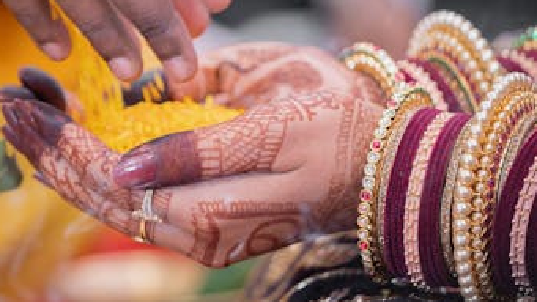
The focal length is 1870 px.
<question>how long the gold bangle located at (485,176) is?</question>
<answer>close to 2.8in</answer>
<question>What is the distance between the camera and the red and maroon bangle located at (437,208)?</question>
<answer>Its depth is about 22.4in.</answer>
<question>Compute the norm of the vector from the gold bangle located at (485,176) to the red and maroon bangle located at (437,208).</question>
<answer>The distance is about 0.7in.</answer>
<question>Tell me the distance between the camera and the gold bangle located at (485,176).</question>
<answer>Approximately 22.1in.</answer>
